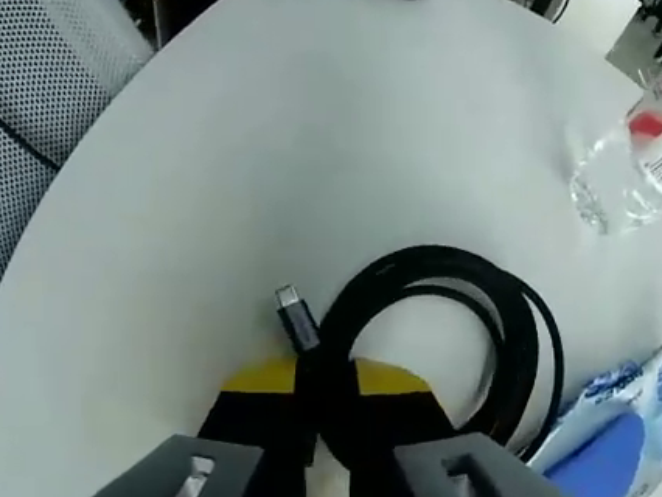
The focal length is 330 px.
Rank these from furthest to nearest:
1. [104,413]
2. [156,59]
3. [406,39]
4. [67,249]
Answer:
[406,39]
[156,59]
[67,249]
[104,413]

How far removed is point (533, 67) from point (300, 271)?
0.828ft

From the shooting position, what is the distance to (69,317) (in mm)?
115

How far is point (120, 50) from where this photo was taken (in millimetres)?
158

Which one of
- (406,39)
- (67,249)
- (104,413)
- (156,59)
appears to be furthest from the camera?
(406,39)

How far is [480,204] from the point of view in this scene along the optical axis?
155 mm

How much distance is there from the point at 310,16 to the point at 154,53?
0.389 feet

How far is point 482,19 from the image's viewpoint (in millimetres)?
224

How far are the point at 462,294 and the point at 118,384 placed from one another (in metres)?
0.153

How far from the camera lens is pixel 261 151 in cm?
15.3

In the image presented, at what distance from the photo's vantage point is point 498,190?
0.159m

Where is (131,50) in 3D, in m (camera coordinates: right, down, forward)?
(-0.137, -0.133, 0.164)

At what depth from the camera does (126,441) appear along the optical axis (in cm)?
10.2

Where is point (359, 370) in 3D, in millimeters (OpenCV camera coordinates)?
(9, 39, 99)

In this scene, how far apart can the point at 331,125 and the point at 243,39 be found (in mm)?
97

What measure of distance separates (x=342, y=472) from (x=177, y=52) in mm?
254

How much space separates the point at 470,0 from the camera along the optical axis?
236 mm

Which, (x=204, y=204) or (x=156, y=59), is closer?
(x=204, y=204)

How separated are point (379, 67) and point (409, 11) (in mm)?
91

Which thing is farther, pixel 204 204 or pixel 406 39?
pixel 406 39

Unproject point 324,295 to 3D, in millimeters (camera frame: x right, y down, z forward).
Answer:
(-3, 19, 133)

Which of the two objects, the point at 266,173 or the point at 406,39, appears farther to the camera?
the point at 406,39

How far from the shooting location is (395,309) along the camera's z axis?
0.133 meters
